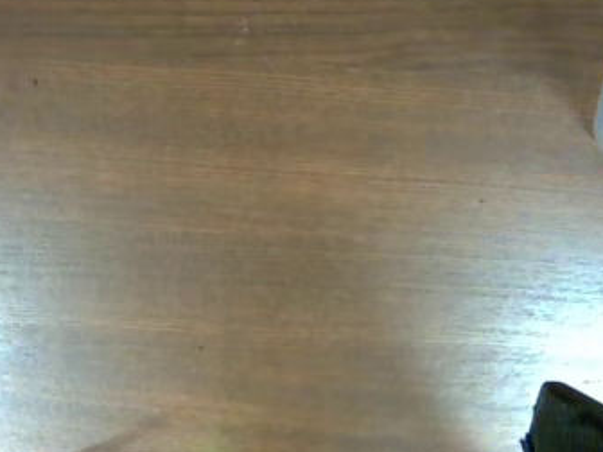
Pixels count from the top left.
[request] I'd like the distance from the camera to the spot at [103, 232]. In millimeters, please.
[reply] Approx. 345 mm.
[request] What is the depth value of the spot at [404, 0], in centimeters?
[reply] Approx. 30.2 cm.
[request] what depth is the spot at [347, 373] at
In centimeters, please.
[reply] Approx. 38.6 cm.
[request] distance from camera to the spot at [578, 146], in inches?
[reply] Approx. 13.1 in.
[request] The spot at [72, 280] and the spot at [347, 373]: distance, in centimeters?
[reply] Approx. 18.6 cm.
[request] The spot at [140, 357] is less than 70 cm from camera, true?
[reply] Yes.
